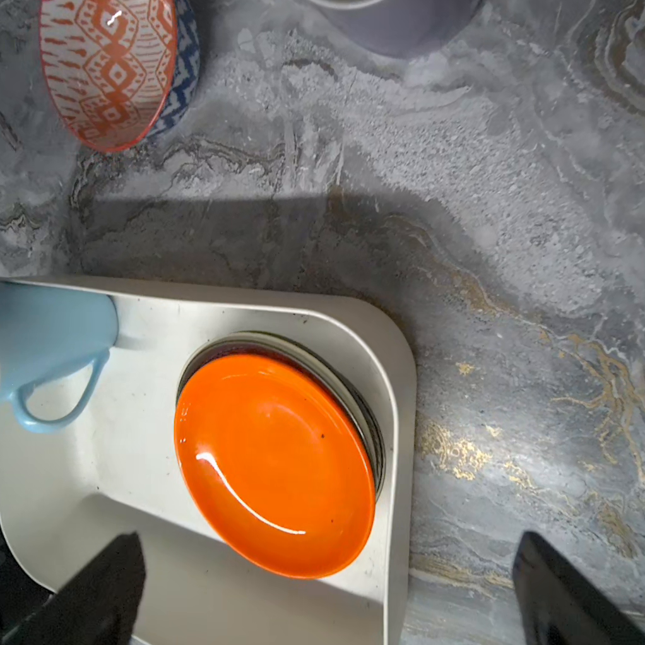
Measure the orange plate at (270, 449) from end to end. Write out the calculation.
Actual span ≈ 14.8 cm
Endpoints: (223, 357), (328, 575)
Apparent span = √((328 - 223)² + (575 - 357)²) = 242 px
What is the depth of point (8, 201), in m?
0.414
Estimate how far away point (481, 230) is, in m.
0.239
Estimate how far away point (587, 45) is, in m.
0.203
